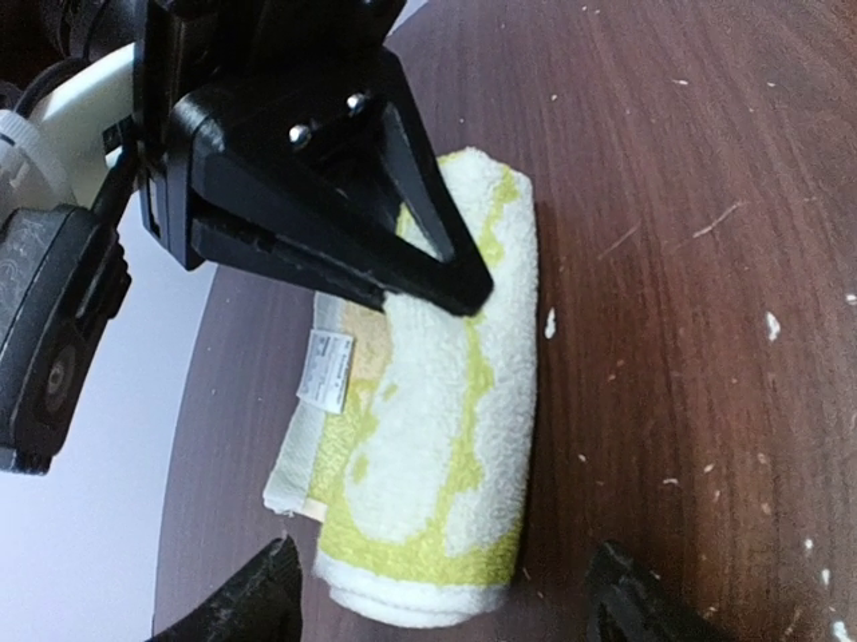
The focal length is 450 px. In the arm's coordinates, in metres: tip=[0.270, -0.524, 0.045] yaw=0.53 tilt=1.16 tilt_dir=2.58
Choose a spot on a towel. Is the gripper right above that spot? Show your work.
Towel: at (411, 478)
Going straight down, the gripper lands at: (444, 568)
Error right in the image ≈ 0.002 m
Error up in the image ≈ 0.020 m
Image right, in the arm's axes = (cos(yaw), sin(yaw)) = (cos(0.53), sin(0.53)) = (0.863, 0.506)
Image up, in the arm's axes = (-sin(yaw), cos(yaw)) = (-0.506, 0.863)
Move = error right × image right + error up × image up = 0.002 × (0.863, 0.506) + 0.020 × (-0.506, 0.863) = (-0.008, 0.018) m
Target = tip + move = (0.270, -0.524) + (-0.008, 0.018) = (0.262, -0.506) m
Distance to move = √((-0.008)² + 0.018²) = 0.01970 m
Lined up (within 0.02 m)? 0.01970 < 0.02, so yes
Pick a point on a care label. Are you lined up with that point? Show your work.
Care label: at (323, 388)
Going straight down, the gripper lands at: (444, 568)
Error right in the image ≈ -0.083 m
Error up in the image ≈ 0.073 m
Image right, in the arm's axes = (cos(yaw), sin(yaw)) = (cos(0.53), sin(0.53)) = (0.863, 0.506)
Image up, in the arm's axes = (-sin(yaw), cos(yaw)) = (-0.506, 0.863)
Move = error right × image right + error up × image up = -0.083 × (0.863, 0.506) + 0.073 × (-0.506, 0.863) = (-0.109, 0.021) m
Target = tip + move = (0.270, -0.524) + (-0.109, 0.021) = (0.161, -0.503) m
Distance to move = √((-0.109)² + 0.021²) = 0.111 m
Lined up (within 0.02 m)? 0.111 ≥ 0.02, so no
